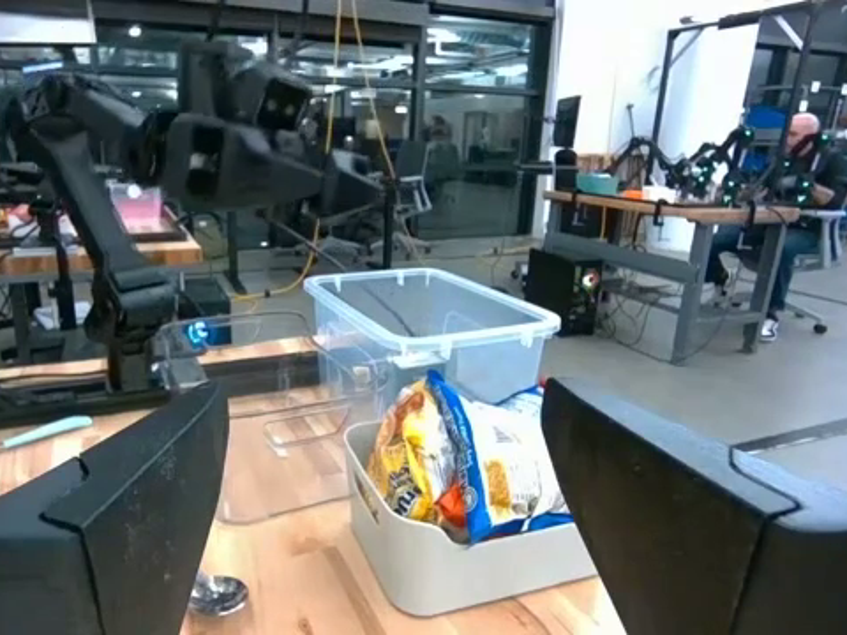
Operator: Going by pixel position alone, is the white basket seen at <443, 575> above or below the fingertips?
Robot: below
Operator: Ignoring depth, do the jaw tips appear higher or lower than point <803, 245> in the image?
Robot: lower
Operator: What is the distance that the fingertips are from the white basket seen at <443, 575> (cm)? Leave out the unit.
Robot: 30.9
